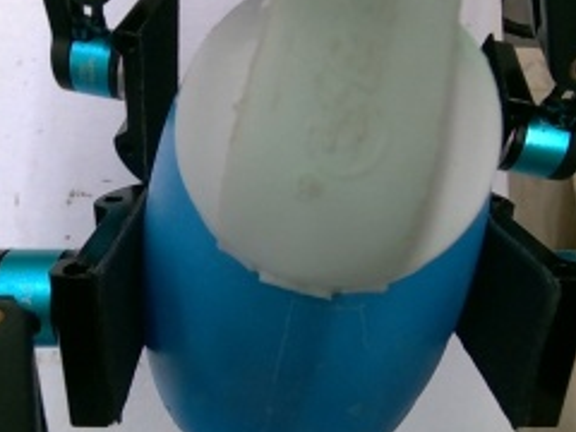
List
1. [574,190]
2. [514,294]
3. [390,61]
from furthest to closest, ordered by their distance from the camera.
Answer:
1. [574,190]
2. [514,294]
3. [390,61]

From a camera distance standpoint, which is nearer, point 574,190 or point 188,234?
point 188,234

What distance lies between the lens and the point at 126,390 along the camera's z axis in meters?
0.087

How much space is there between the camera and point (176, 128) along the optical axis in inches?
3.15

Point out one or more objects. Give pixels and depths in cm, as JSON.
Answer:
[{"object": "white cap", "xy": [344, 114], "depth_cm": 6.6}, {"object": "blue bottle", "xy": [284, 380], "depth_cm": 8.4}]

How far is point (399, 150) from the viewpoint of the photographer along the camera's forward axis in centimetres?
6.7

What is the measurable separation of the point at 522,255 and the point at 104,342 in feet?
0.217

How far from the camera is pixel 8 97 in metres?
0.283

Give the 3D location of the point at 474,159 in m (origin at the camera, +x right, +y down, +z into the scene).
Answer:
(0.027, -0.008, 0.078)

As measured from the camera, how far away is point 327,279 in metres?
0.073

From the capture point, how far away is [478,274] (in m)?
0.097

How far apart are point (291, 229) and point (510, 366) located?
0.046 meters

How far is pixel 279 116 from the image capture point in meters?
0.066

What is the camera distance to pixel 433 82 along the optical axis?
0.218 feet

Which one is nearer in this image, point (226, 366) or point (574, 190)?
point (226, 366)

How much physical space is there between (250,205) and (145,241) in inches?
1.16

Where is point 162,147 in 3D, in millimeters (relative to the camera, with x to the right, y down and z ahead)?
(-21, -11, 86)

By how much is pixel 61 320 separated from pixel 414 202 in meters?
0.054
